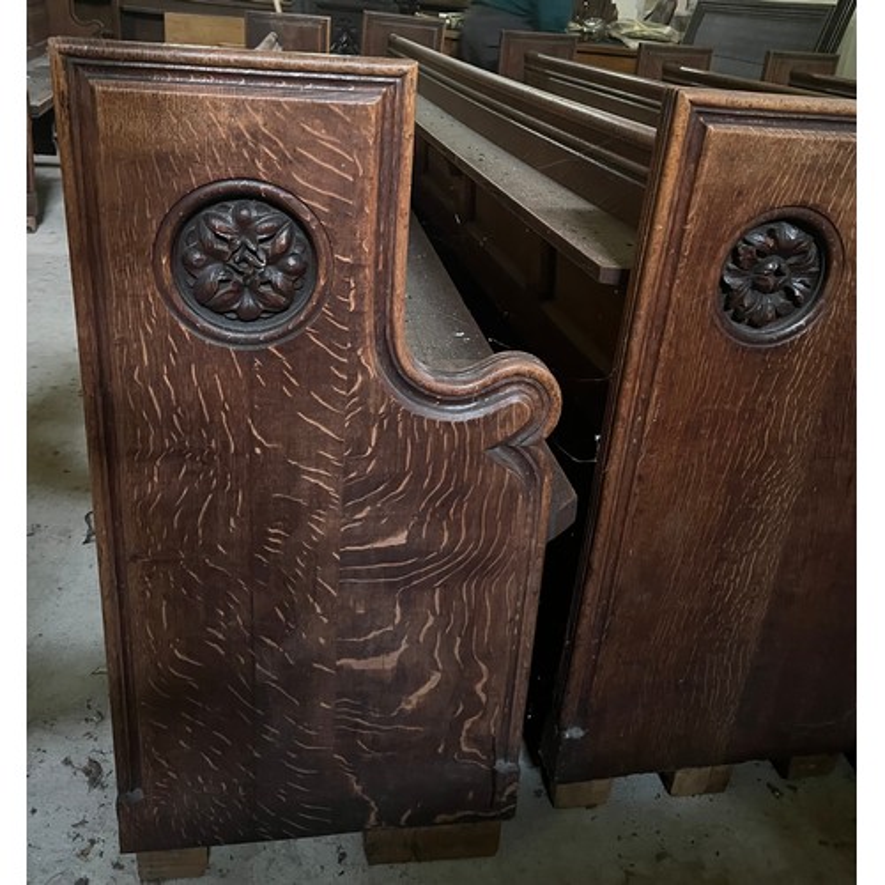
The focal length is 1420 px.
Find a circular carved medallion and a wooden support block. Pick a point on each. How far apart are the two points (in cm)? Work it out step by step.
Circular carved medallion: at (239, 261), depth: about 139.9 cm
Wooden support block: at (432, 843), depth: about 176.7 cm
Gap across the image: about 70.3 cm
Depth gap = 176.7 - 139.9 = 36.8 cm
Distance = sqrt(gap across the image^2 + depth gap^2) = sqrt(70.3^2 + 36.8^2) = 79.3 cm
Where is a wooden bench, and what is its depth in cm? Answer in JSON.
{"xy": [294, 459], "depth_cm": 149.5}
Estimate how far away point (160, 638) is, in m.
1.575
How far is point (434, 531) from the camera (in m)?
1.559
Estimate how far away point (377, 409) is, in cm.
148.6
